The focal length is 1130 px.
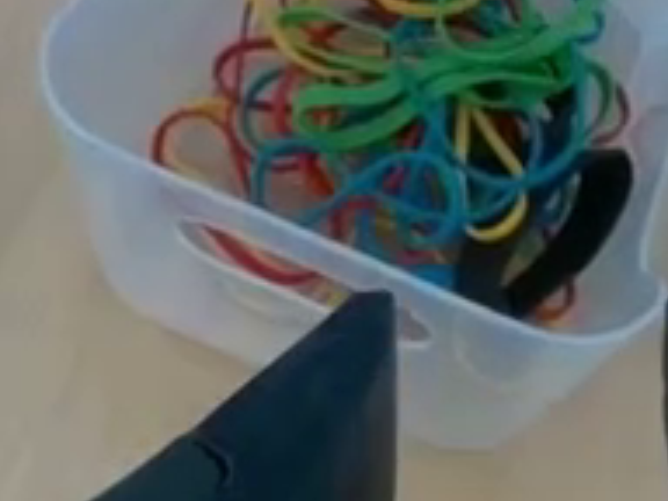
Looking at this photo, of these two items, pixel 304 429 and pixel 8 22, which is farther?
pixel 8 22

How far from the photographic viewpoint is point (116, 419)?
0.913 ft

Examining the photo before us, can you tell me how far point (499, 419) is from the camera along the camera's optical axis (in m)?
0.265

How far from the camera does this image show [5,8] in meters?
0.339

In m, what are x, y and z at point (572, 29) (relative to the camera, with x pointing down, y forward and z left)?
(-0.059, 0.296, -0.064)

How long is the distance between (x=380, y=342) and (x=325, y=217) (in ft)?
0.672

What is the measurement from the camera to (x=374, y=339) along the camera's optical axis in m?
0.094

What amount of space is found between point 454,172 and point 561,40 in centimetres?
4.8

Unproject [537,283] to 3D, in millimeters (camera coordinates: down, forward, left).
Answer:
(8, 278, -51)

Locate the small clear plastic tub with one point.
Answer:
(123, 88)

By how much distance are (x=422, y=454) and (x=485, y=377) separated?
4.8 cm

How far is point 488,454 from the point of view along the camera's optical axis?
11.30 inches

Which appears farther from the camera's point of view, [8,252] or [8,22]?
[8,22]

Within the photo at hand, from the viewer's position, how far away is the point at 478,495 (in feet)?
0.923

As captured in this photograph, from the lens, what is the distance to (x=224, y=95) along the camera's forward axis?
0.327 m

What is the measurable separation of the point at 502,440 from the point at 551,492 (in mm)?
18

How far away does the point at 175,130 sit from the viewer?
0.323m

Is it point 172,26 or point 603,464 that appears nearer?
point 603,464
